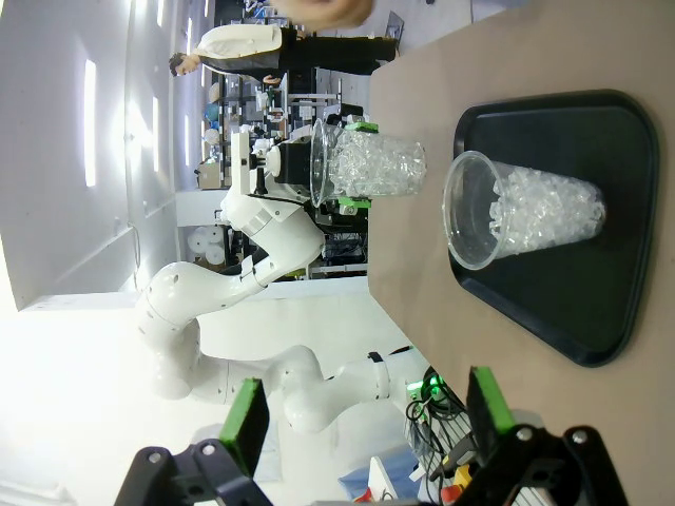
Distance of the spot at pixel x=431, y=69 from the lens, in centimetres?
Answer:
About 58.9 centimetres
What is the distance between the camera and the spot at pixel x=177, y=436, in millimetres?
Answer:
About 1963 millimetres
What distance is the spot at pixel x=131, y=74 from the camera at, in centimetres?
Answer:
About 352.0 centimetres
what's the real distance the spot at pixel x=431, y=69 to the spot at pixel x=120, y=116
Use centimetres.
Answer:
About 392.0 centimetres
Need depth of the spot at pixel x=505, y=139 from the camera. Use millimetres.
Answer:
About 430 millimetres
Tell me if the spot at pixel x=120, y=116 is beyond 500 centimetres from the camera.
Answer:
No
